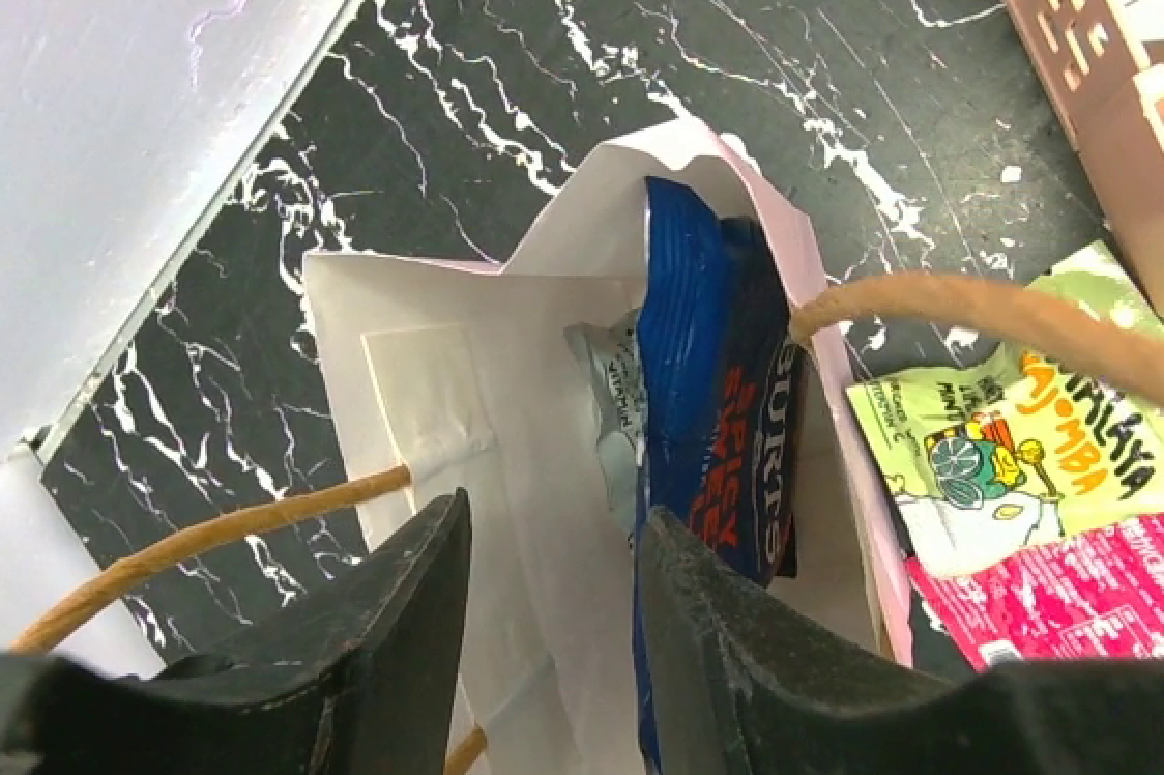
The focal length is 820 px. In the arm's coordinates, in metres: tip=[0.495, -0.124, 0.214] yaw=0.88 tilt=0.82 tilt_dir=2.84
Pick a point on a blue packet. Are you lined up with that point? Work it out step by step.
Blue packet: pixel (721, 357)
Going straight down, the gripper lands at: (744, 401)
Gap right in the image ~ 0.024 m (measured parallel to the ground, though from here the point appears left of the landing spot)
Gap up in the image ~ 0.028 m
Image right, in the arm's axes = (cos(yaw), sin(yaw)) = (cos(0.88), sin(0.88)) = (0.637, 0.771)
Image up, in the arm's axes = (-sin(yaw), cos(yaw)) = (-0.771, 0.637)
Move = gap right * image right + gap up * image up = 0.024 * (0.637, 0.771) + 0.028 * (-0.771, 0.637) = (-0.006, 0.036) m
Target = tip + move = (0.495, -0.124) + (-0.006, 0.036) = (0.489, -0.088) m
Length of the move = sqrt((-0.006)**2 + 0.036**2) = 0.036 m
Lined up (within 0.02 m)? 0.036 >= 0.02, so no
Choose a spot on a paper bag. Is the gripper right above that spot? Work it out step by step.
Paper bag: pixel (454, 378)
Going straight down, the gripper lands at: (744, 401)
Gap right in the image ~ -0.033 m
Gap up in the image ~ 0.022 m
Image right, in the arm's axes = (cos(yaw), sin(yaw)) = (cos(0.88), sin(0.88)) = (0.637, 0.771)
Image up, in the arm's axes = (-sin(yaw), cos(yaw)) = (-0.771, 0.637)
Move = gap right * image right + gap up * image up = -0.033 * (0.637, 0.771) + 0.022 * (-0.771, 0.637) = (-0.038, -0.011) m
Target = tip + move = (0.495, -0.124) + (-0.038, -0.011) = (0.457, -0.135) m
Length of the move = sqrt((-0.038)**2 + (-0.011)**2) = 0.040 m
Lined up (within 0.02 m)? 0.040 >= 0.02, so no
